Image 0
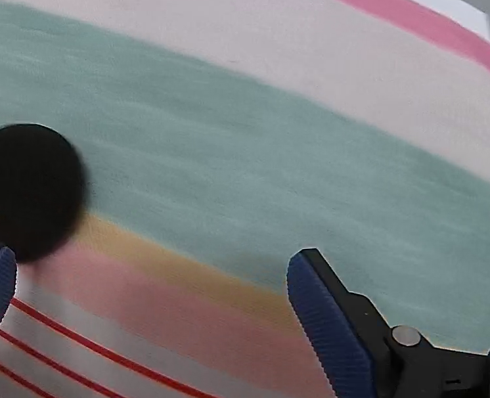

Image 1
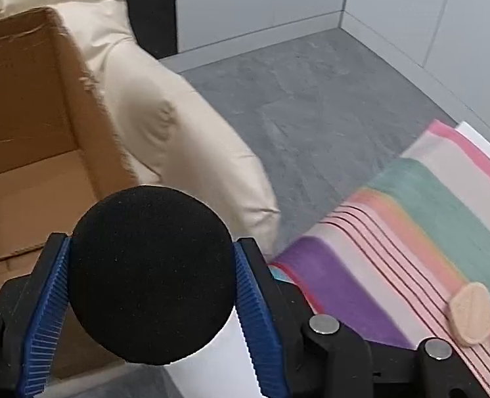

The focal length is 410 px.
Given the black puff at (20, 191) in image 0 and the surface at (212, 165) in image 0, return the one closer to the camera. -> the black puff at (20, 191) in image 0
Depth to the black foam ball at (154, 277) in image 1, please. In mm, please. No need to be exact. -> approximately 110 mm
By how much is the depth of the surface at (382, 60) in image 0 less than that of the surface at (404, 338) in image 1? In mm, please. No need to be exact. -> 166 mm
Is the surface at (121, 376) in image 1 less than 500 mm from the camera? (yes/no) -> yes
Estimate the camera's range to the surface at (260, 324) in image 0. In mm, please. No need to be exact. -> approximately 138 mm
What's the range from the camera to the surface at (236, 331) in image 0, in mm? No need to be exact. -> approximately 136 mm
